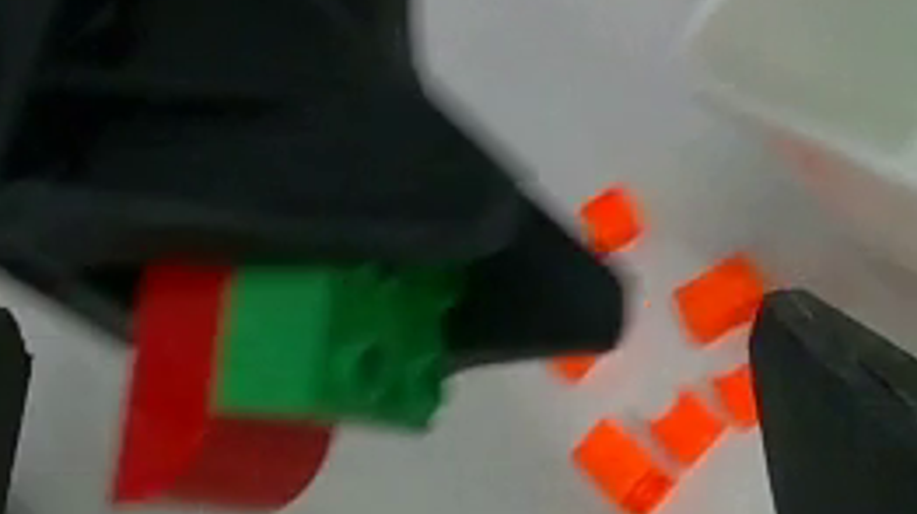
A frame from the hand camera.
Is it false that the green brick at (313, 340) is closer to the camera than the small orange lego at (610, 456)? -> no
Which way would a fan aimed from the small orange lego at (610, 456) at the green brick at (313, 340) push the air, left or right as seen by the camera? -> left
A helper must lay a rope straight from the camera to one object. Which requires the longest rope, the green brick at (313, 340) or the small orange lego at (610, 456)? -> the small orange lego
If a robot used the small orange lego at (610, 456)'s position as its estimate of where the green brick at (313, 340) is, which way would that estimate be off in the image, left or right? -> right
